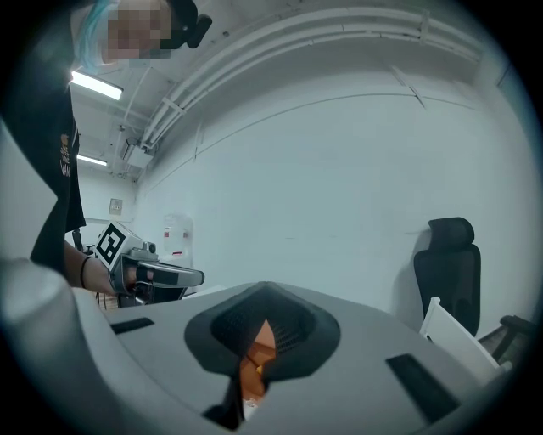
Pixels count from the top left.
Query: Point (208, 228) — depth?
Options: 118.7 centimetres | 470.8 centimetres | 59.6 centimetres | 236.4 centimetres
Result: 118.7 centimetres
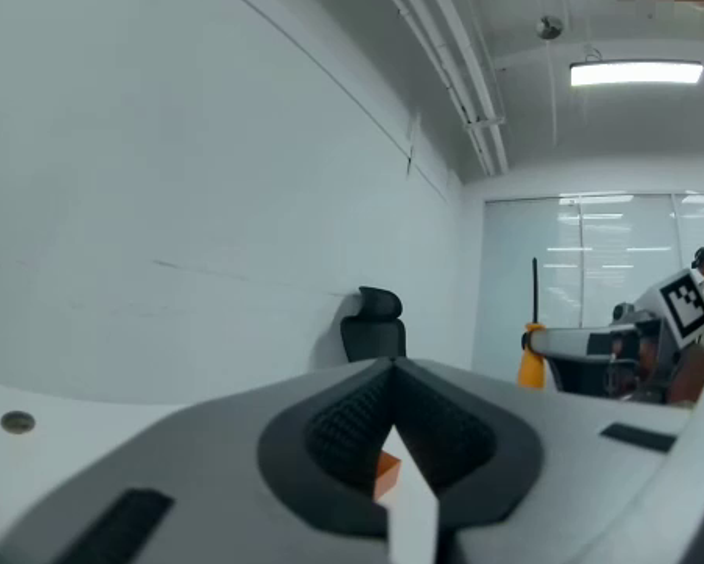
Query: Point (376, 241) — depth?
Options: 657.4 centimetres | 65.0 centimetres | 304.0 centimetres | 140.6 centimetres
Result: 140.6 centimetres
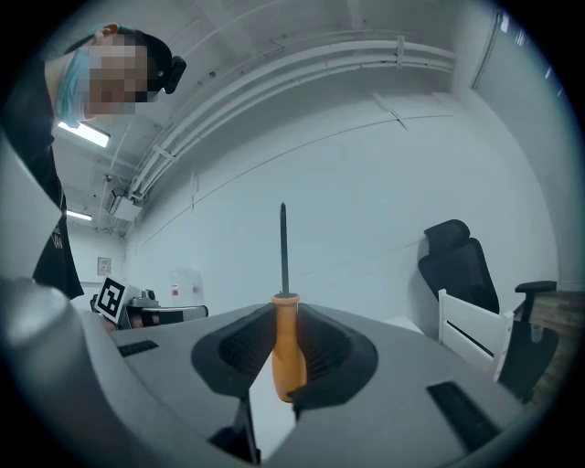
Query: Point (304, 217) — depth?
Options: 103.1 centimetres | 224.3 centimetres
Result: 103.1 centimetres
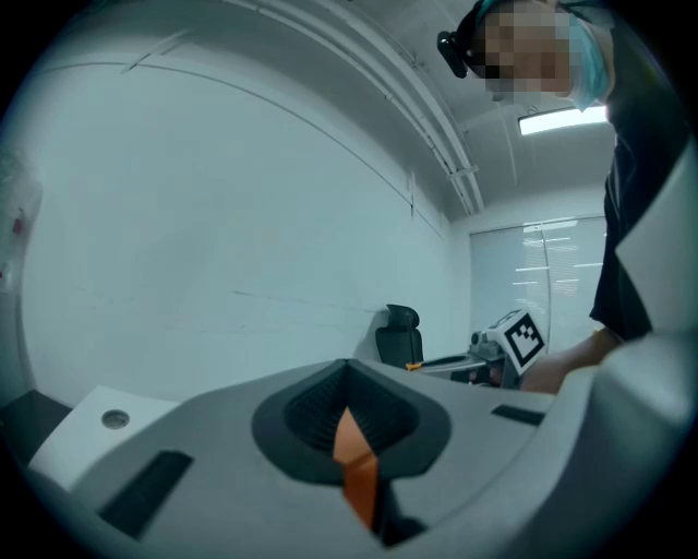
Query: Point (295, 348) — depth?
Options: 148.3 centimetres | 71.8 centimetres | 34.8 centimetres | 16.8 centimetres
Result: 71.8 centimetres
